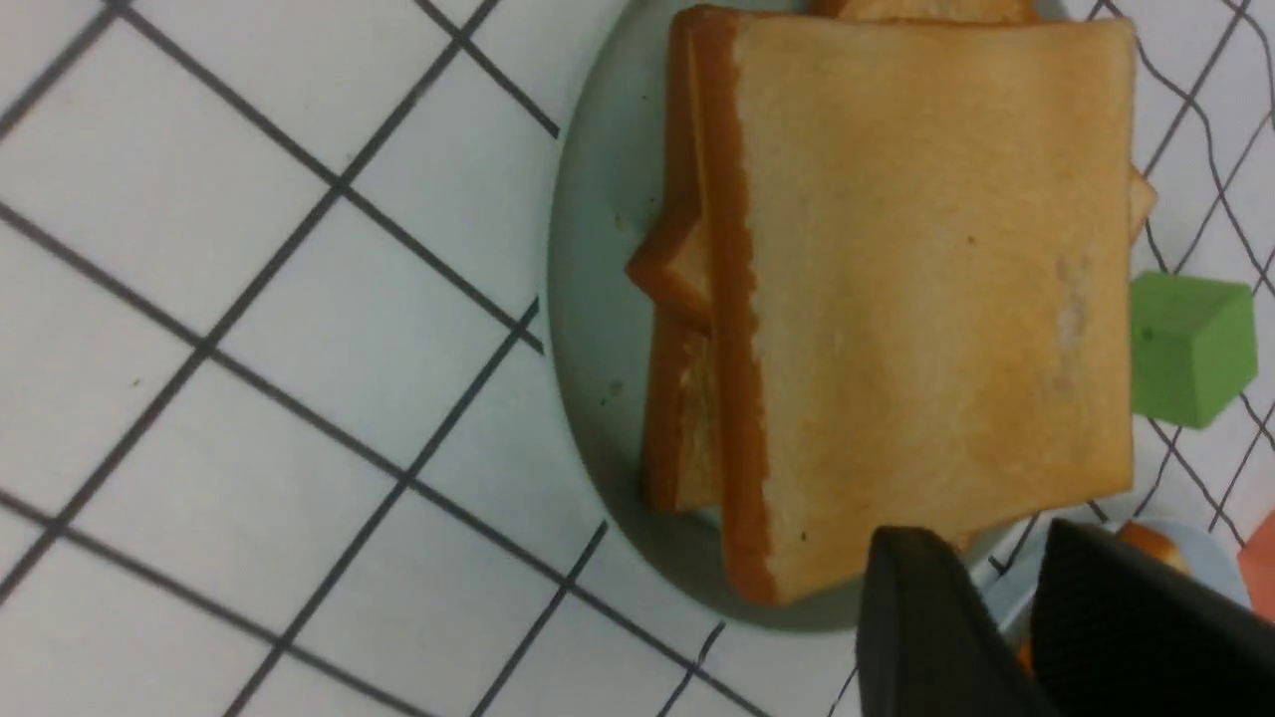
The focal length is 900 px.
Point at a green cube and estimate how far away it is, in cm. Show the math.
Position in the image: (1192, 312)
Edges: (1193, 278), (1195, 428)
Apparent size = sqrt((1195 - 1193)^2 + (428 - 278)^2) = 150 px
Real size: about 5.0 cm
Depth = focal length * real size / apparent size = 900 * 5.0 / 150 = 30.0 cm
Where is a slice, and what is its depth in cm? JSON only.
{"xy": [922, 335], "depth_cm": 19.6}
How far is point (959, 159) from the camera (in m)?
0.197
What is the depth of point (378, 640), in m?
0.194
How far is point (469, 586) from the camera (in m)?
0.203
